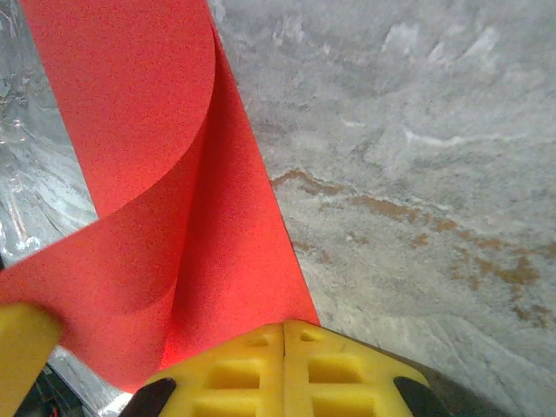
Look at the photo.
Next: the surface at 515,65 or the surface at 336,236, which is closer to the camera?
=> The surface at 515,65.
How far is it from the surface at 515,65 over to the surface at 272,136? No need to be exact.
=> 2 in.
Measure how far the surface at 297,96 and the surface at 336,236 are from each other. No need to be exact.
=> 1 in.
How far is the surface at 342,410 from me, looking through this camera? No need to be exact.
=> 2 in.
How far does the camera sit from the surface at 51,72? No need to be exact.
=> 6 in.
Looking at this photo, what's the depth of the surface at 297,96? No need to be exact.
=> 3 in.
